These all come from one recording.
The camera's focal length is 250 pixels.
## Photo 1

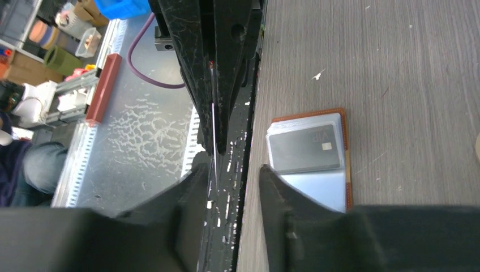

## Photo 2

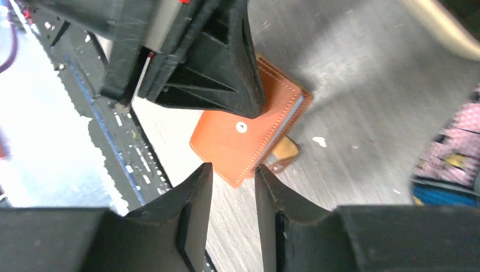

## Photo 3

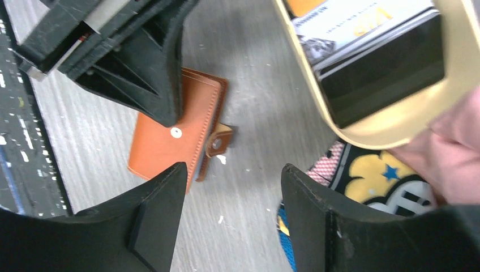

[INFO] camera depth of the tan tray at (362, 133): 203 mm
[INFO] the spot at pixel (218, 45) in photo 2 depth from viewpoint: 121 mm
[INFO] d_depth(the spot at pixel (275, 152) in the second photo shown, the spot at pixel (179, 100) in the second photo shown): 68 mm
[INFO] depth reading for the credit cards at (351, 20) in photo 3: 178 mm
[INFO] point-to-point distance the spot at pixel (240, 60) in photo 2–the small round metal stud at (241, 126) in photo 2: 81 mm
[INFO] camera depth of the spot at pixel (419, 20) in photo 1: 309 mm
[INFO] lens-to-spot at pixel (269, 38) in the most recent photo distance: 211 mm
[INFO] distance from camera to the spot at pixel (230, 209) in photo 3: 248 mm
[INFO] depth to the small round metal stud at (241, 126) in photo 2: 201 mm
